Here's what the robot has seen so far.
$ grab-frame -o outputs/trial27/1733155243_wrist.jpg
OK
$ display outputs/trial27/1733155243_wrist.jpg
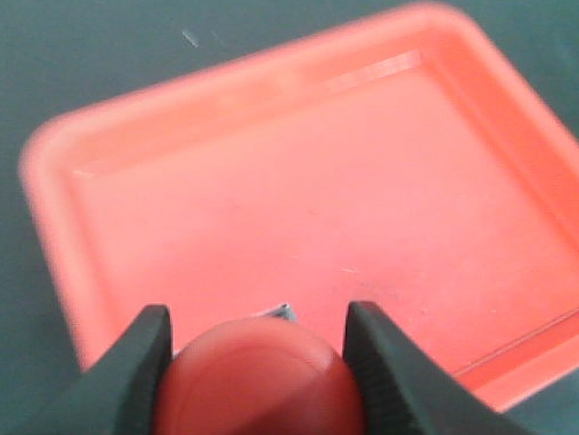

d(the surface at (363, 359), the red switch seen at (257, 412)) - 2.3 cm
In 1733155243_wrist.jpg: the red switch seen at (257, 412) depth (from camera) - 8.8 cm
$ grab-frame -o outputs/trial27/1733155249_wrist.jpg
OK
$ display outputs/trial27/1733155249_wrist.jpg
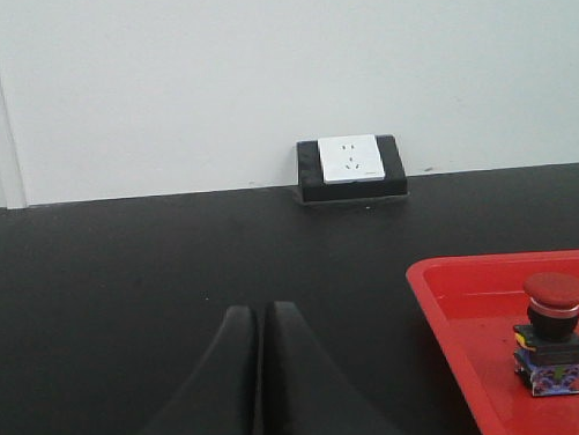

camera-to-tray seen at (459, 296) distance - 52.7 cm
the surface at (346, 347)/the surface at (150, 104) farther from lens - The surface at (150, 104)
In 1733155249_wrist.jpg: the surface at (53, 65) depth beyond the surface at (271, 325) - 70.8 cm
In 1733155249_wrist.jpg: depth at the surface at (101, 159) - 87.3 cm
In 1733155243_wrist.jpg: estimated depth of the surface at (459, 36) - 43.4 cm
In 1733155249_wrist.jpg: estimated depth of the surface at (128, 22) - 80.3 cm
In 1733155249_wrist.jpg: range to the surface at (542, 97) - 87.6 cm
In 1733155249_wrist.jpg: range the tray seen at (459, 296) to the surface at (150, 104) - 53.9 cm
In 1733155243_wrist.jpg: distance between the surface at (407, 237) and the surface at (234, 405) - 31.6 cm
